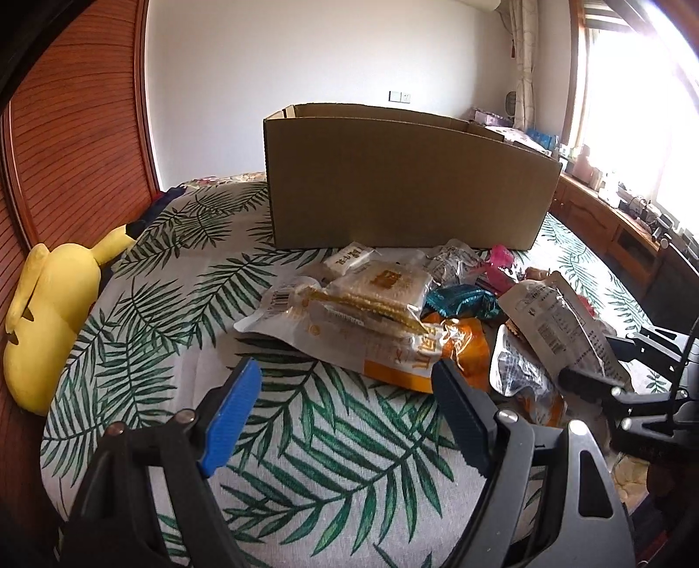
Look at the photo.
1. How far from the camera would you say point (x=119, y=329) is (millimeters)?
160 mm.
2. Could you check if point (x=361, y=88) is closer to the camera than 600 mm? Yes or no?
No.
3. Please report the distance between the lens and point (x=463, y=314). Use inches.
7.1 in.
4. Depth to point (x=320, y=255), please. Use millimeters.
245 mm.
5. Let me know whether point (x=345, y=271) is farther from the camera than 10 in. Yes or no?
No.
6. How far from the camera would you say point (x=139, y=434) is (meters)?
0.057 m.
